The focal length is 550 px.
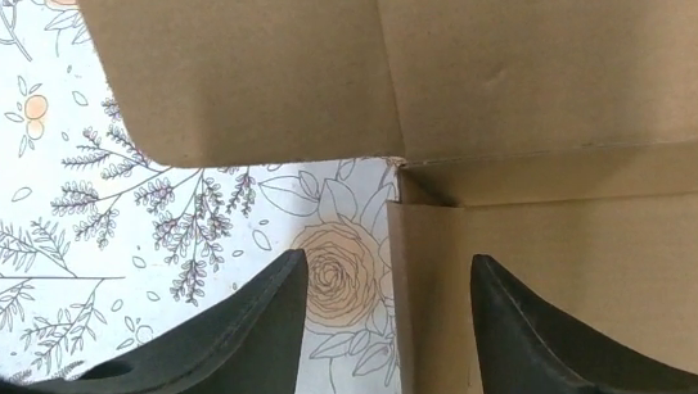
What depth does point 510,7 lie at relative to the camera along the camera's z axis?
96 mm

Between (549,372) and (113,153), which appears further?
(113,153)

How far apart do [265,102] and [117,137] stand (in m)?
0.15

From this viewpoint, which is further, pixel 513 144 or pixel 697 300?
pixel 697 300

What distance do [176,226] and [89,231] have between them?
0.04m

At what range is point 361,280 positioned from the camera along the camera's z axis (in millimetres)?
199

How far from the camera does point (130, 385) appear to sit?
0.07 m

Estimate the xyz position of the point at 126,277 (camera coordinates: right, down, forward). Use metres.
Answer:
(-0.090, 0.033, 0.235)

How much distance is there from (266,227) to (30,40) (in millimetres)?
146

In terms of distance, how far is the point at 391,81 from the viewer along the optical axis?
0.344ft

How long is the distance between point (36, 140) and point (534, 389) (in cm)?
24.4

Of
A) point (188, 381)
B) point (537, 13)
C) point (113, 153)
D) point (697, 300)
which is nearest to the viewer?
point (188, 381)

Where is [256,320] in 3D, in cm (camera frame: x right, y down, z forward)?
(-1.6, 2.2, 10.2)

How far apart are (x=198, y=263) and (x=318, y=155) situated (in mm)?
126

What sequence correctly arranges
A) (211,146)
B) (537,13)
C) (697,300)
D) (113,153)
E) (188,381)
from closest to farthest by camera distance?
(188,381), (537,13), (211,146), (697,300), (113,153)

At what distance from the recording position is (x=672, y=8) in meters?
0.09

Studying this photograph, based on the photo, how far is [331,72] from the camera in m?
0.10

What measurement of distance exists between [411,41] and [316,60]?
0.060ft

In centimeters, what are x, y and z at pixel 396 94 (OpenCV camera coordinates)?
(0.9, -2.0, 10.6)

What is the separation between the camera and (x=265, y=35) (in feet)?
0.34

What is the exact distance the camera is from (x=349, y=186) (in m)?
0.20

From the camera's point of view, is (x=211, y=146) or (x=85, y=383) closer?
(x=85, y=383)

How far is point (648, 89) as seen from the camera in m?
0.10
